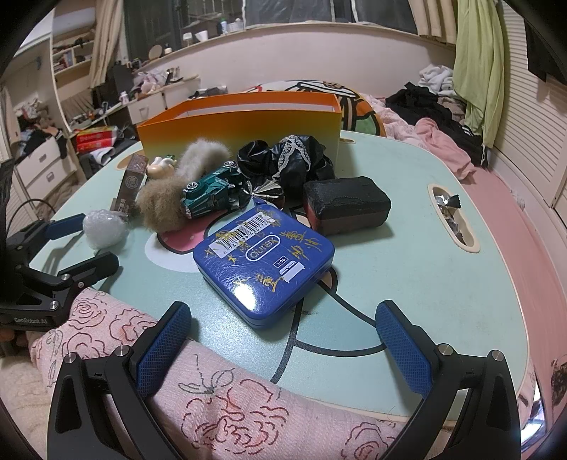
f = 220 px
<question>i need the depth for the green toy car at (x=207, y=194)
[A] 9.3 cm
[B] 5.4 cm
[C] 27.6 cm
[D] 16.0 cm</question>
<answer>D</answer>
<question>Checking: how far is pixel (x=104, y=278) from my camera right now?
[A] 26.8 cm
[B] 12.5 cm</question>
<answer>B</answer>
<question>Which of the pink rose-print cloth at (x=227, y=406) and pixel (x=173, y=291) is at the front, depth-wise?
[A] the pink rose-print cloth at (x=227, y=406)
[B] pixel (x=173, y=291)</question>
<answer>A</answer>
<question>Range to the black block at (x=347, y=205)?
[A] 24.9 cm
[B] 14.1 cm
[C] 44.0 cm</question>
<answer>B</answer>
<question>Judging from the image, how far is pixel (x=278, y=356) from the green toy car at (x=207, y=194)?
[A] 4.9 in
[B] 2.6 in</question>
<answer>A</answer>
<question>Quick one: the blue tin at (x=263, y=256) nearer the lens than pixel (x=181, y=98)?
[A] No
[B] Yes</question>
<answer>B</answer>
